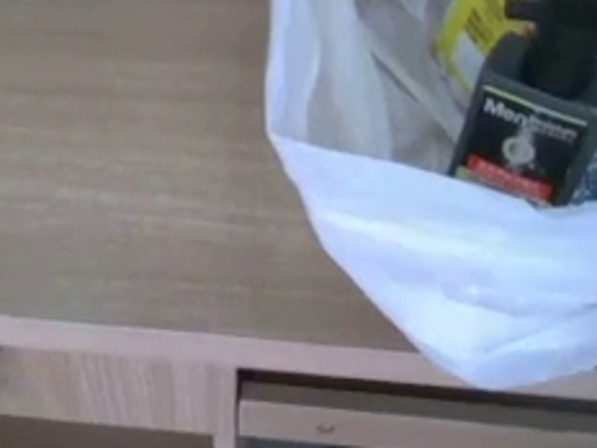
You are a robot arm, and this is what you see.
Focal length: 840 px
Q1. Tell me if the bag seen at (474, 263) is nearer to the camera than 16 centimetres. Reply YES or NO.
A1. NO

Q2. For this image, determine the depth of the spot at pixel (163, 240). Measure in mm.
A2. 448 millimetres

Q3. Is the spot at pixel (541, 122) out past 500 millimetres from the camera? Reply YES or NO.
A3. NO

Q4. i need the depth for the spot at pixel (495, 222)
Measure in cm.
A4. 36.4 centimetres

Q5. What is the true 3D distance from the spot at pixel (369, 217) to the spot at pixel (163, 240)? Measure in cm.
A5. 12.8 centimetres

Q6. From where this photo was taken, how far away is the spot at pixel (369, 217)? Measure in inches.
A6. 14.6 inches

